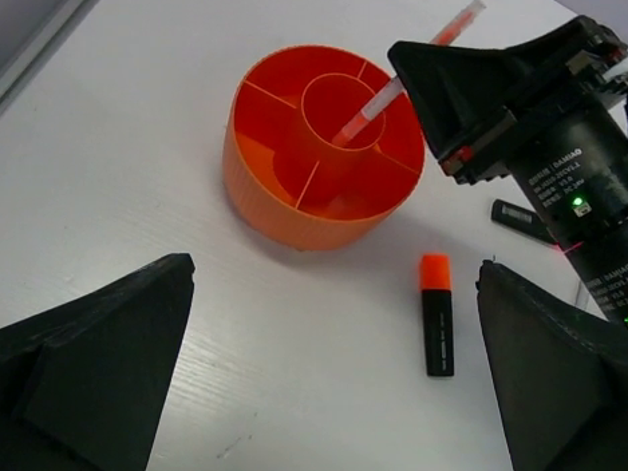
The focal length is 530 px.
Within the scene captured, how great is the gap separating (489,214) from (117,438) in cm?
46.1

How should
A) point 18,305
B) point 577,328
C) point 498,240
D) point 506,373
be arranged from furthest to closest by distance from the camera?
1. point 498,240
2. point 18,305
3. point 506,373
4. point 577,328

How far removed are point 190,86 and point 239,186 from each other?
14.3 cm

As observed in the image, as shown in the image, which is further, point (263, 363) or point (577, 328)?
point (263, 363)

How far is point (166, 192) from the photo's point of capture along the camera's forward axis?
1.426 ft

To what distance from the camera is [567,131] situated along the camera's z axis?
0.238 m

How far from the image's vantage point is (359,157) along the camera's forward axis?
0.366m

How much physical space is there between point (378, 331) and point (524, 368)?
0.341 m

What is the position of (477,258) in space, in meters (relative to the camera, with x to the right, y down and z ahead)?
(0.156, 0.022, 0.493)

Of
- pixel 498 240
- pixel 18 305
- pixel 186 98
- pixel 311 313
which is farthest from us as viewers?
pixel 498 240

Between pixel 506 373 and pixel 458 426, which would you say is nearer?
pixel 506 373

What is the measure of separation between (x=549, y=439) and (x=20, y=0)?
0.530 metres

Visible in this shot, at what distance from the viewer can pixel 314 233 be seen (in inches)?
15.10

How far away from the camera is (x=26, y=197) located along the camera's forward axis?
0.405m

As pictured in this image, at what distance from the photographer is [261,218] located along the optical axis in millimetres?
393

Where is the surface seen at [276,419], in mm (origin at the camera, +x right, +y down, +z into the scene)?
(-27, 137, 400)

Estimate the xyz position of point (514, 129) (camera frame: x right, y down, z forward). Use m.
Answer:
(0.097, -0.051, 0.246)

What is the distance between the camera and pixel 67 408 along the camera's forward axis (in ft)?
0.300

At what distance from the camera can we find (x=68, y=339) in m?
0.091

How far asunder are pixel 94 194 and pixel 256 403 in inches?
7.99

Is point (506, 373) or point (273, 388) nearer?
point (506, 373)

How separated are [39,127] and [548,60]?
1.237 feet

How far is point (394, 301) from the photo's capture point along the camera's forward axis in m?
0.456
